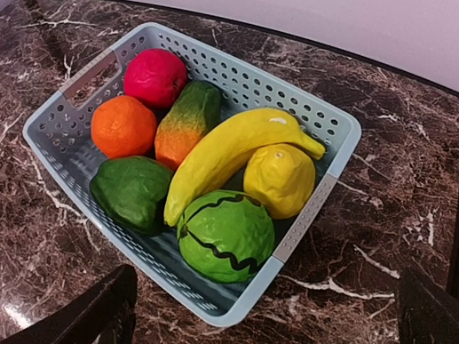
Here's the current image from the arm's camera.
Reading across the image the way English is read, which one comes later, the orange ball seen at 123,125 or the banana?

the banana

Using the usual image convention with the origin at the top-left corner, which has a greater row index: the red ball seen at 154,77 or the banana?

the banana

If you cut out the banana and the orange ball seen at 123,125 and pasted them in a row keeping their left-to-right order, which would be leftmost, the banana or the orange ball seen at 123,125?

the orange ball

Which side of the yellow lemon, right or left in the camera view, faces away from the red ball seen at 154,77?

right

Suppose another picture is butted against this photo's left edge. Is the red ball seen at 154,77 nearer that shared border than the opposite edge?

yes

